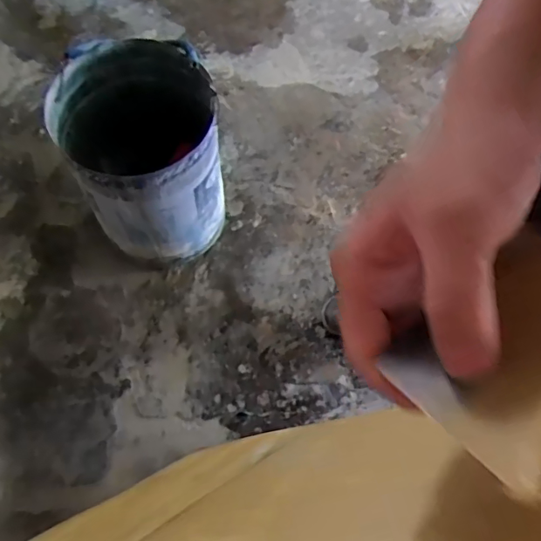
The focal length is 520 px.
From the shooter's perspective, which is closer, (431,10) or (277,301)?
(277,301)

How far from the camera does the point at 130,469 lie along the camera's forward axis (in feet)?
3.019

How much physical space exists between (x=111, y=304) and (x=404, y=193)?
3.030 feet

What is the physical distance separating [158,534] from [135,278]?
2.595 feet

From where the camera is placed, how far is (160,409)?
3.173ft

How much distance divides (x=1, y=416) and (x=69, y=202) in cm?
41.6

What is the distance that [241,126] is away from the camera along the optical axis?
1101mm

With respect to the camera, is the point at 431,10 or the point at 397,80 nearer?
the point at 397,80

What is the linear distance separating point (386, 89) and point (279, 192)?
39.2 cm

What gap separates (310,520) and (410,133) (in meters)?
1.111

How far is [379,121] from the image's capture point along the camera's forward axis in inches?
48.10

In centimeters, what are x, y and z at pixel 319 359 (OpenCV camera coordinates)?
(9.6, 17.4, 102.1)

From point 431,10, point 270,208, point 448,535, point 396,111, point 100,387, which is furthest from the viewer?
point 431,10

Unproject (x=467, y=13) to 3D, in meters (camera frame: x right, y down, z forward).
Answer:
(0.551, -0.720, 1.469)

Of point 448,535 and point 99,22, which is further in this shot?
point 99,22

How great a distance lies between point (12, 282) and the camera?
1.004 m

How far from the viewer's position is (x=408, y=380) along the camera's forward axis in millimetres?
206

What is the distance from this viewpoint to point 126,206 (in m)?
0.828

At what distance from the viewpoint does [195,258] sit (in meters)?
1.058

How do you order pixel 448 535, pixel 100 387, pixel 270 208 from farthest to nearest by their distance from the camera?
pixel 270 208
pixel 100 387
pixel 448 535

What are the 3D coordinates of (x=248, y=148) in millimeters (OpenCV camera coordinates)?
(-47, -260, 1118)

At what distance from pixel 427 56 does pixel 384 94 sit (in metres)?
0.196

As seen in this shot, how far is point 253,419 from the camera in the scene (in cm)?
96.3
